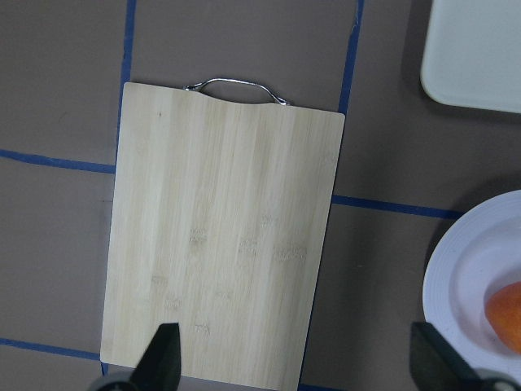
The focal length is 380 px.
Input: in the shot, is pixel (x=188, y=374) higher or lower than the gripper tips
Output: Lower
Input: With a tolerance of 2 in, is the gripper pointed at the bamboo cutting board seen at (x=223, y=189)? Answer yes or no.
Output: No
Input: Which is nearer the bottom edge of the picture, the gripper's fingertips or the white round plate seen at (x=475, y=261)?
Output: The gripper's fingertips
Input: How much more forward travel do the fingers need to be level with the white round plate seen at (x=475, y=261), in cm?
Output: 25.1 cm
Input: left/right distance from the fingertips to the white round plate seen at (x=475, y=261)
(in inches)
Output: Right: 8.7 in
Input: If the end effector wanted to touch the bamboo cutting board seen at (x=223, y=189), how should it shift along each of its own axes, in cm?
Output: Left: 5.6 cm / up: 3.8 cm / forward: 26.1 cm
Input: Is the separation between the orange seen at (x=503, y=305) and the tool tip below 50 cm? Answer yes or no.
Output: Yes
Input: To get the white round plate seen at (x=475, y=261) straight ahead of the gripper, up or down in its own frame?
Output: Down
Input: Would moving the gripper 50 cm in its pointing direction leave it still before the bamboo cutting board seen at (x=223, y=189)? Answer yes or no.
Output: No
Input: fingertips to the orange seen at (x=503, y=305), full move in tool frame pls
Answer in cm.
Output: Right: 25.1 cm / down: 8.8 cm / forward: 24.2 cm
